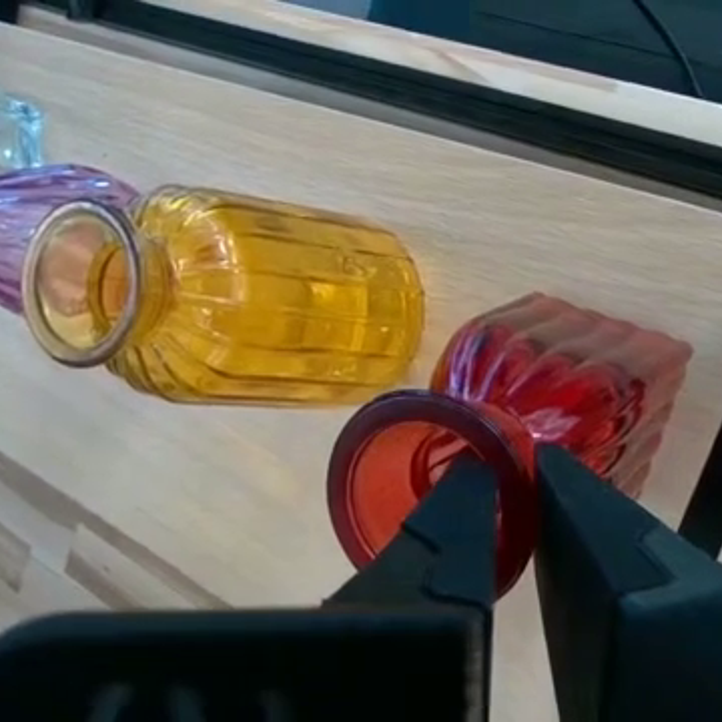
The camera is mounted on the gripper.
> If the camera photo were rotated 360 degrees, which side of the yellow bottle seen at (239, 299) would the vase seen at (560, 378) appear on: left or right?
right
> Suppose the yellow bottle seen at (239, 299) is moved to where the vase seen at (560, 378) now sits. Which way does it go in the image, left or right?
right
